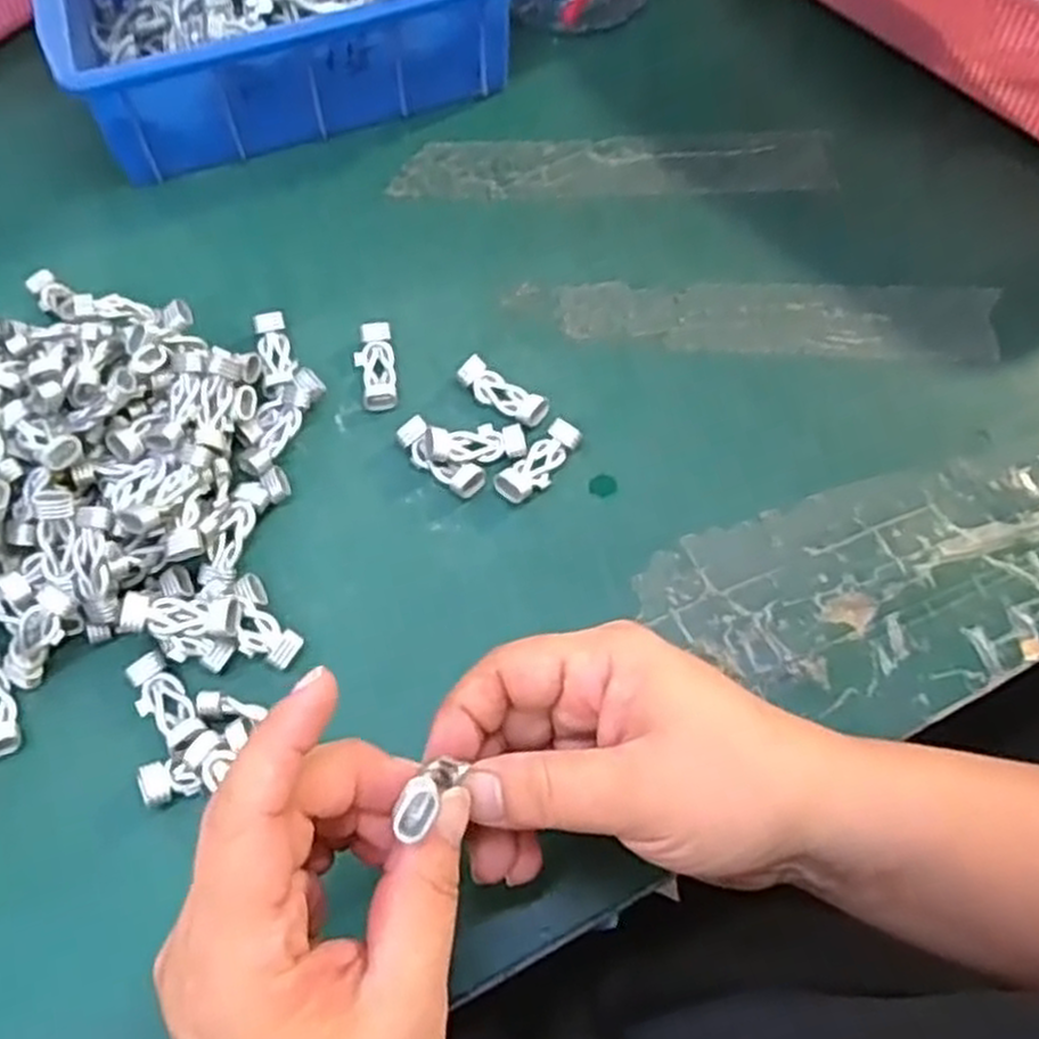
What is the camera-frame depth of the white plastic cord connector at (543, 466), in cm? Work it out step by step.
Edges: (504, 498), (578, 428)
Actual span across the view ≈ 4.4 cm
Apparent span = √((578 - 504)² + (498 - 428)²) = 102 px
Focal length ≈ 860 px
Depth = focal length × actual span / apparent span = 860 × 4.4 / 102 = 37.1 cm
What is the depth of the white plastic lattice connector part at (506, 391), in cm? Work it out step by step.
Edges: (459, 367), (543, 421)
Actual span across the view ≈ 4.5 cm
Apparent span = √((543 - 459)² + (421 - 367)²) = 100 px
Depth = focal length × actual span / apparent span = 860 × 4.5 / 100 = 38.7 cm
